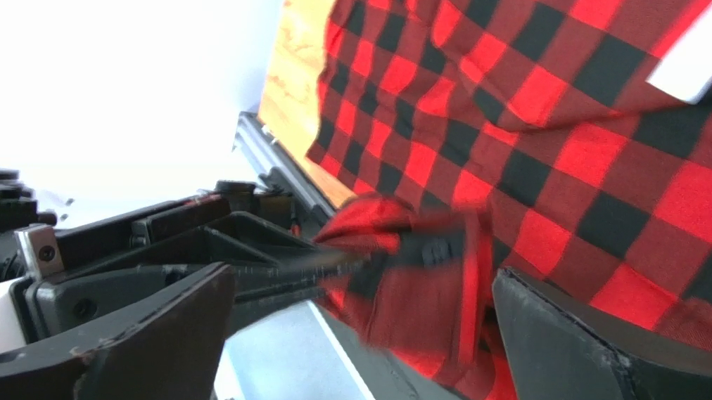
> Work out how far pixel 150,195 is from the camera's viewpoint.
0.940 metres.
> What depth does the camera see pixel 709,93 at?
0.252 metres.
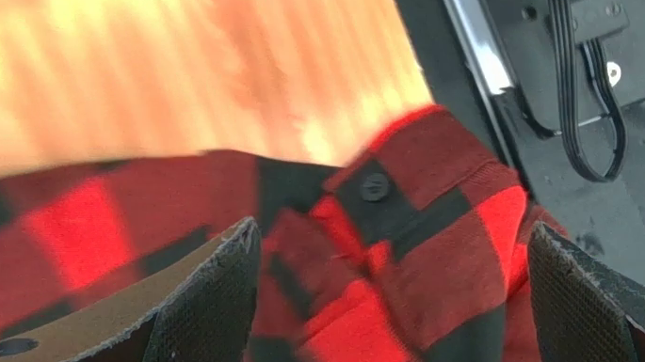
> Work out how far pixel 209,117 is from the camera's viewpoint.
0.265 metres.
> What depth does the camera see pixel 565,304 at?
0.110 metres.
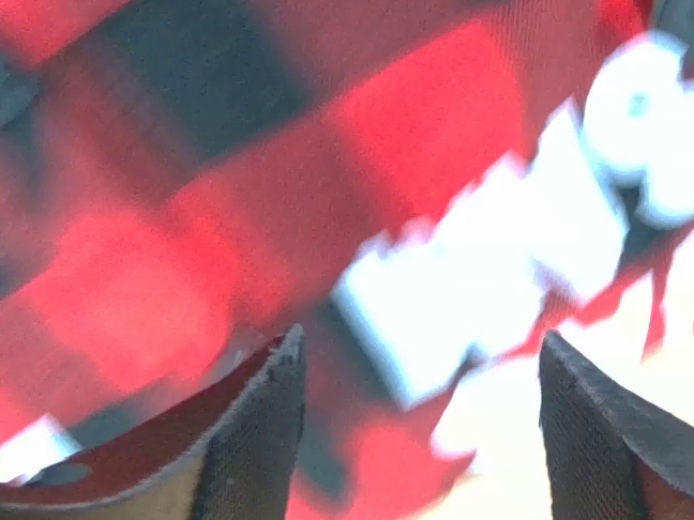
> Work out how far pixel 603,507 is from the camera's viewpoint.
0.091 metres.
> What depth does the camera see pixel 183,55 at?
0.176 metres.
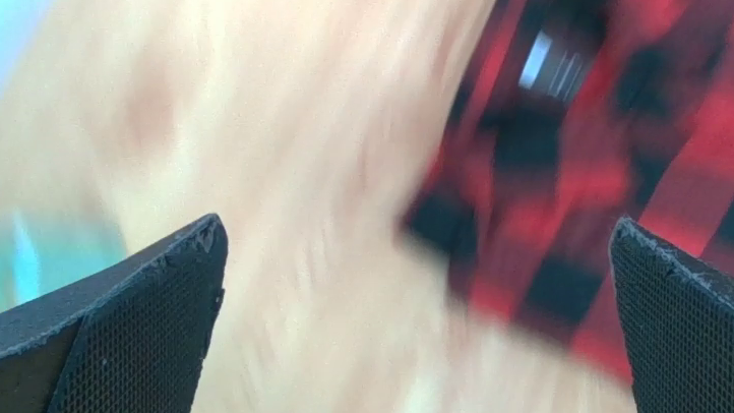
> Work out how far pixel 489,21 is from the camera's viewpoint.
0.406 metres.
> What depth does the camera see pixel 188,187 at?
0.482 metres.
